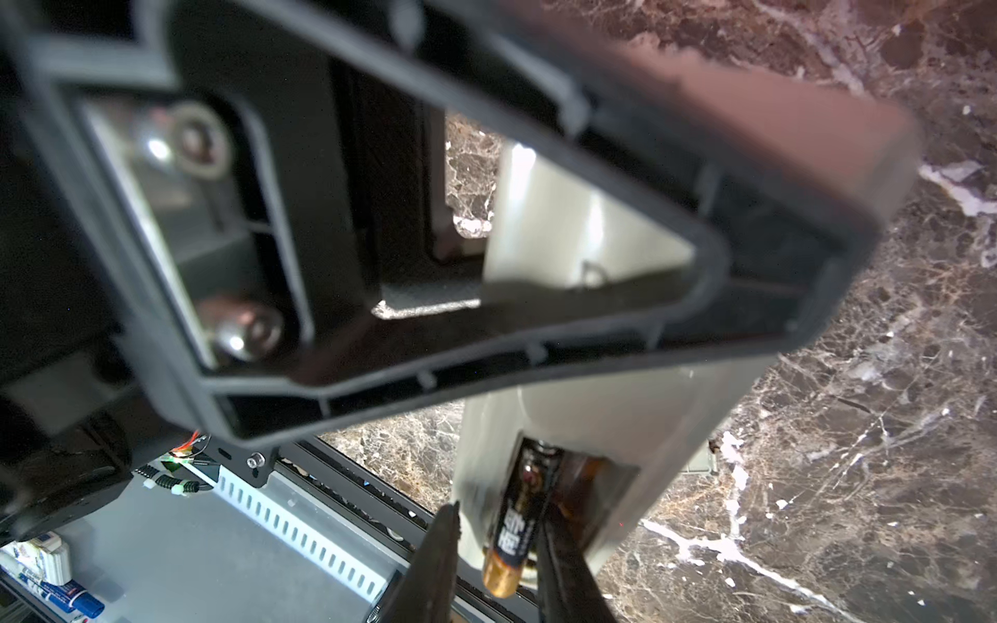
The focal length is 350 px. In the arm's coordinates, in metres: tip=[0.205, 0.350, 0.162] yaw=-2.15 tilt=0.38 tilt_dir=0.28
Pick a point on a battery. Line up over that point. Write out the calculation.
Battery: at (535, 472)
Going straight down, the gripper lands at: (490, 523)
Gap right in the image: about 0.014 m
Gap up in the image: about 0.025 m
Image right, in the arm's axes = (cos(yaw), sin(yaw)) = (cos(-2.15), sin(-2.15)) = (-0.547, -0.837)
Image up, in the arm's axes = (-sin(yaw), cos(yaw)) = (0.837, -0.547)
Move = gap right * image right + gap up * image up = 0.014 * (-0.547, -0.837) + 0.025 * (0.837, -0.547) = (0.013, -0.025) m
Target = tip + move = (0.205, 0.350) + (0.013, -0.025) = (0.218, 0.325) m
Length of the move = sqrt(0.013^2 + (-0.025)^2) = 0.028 m
Lined up before the move (within 0.02 m)? 0.028 >= 0.02, so no
